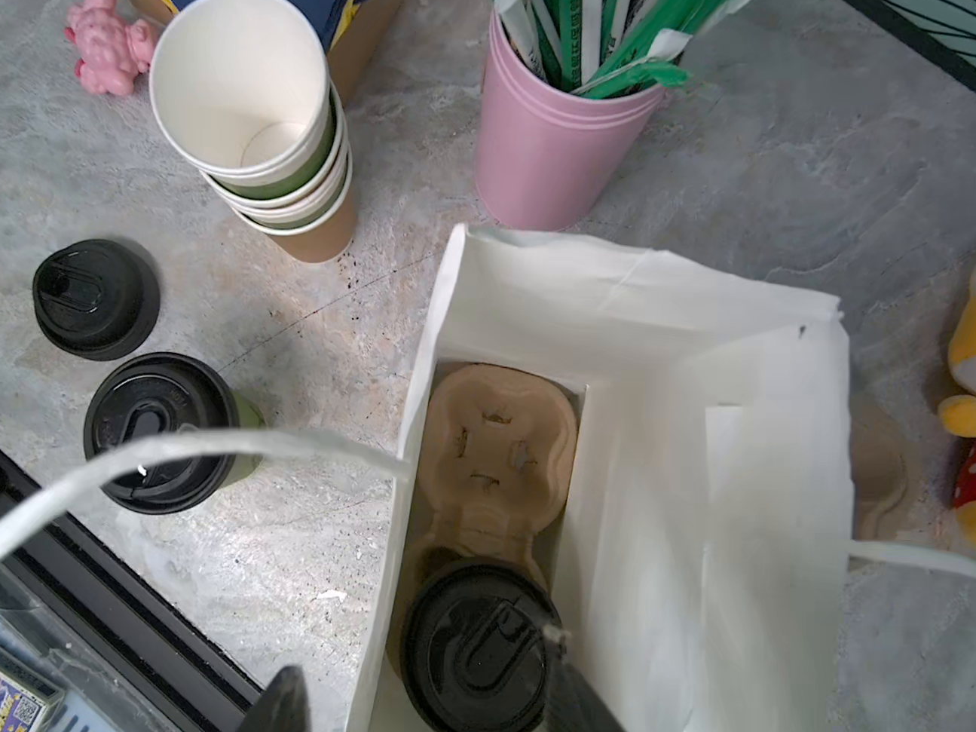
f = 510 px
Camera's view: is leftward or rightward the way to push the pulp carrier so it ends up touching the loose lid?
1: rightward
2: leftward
2
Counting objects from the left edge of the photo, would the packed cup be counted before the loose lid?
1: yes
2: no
2
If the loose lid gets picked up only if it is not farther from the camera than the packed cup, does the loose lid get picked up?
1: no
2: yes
1
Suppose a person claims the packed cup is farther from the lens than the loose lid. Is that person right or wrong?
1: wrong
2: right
1
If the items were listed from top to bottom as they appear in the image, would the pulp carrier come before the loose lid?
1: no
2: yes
1
